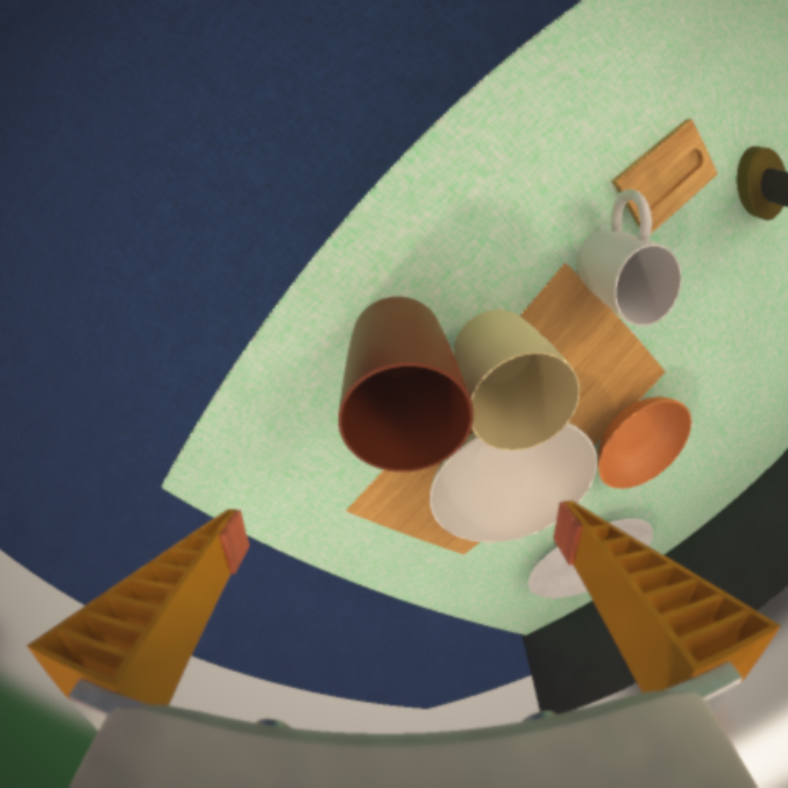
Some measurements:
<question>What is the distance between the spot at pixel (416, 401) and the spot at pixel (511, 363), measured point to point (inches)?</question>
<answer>4.5 inches</answer>
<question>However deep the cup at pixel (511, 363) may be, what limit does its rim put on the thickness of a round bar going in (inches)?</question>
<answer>3.7 inches</answer>
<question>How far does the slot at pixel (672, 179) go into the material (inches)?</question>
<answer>0.3 inches</answer>
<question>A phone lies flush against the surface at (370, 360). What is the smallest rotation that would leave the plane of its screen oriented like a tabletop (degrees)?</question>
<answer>90 deg</answer>
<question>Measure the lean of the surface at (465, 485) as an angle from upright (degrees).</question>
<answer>59 deg</answer>
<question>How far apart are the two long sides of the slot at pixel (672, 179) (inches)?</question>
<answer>0.8 inches</answer>
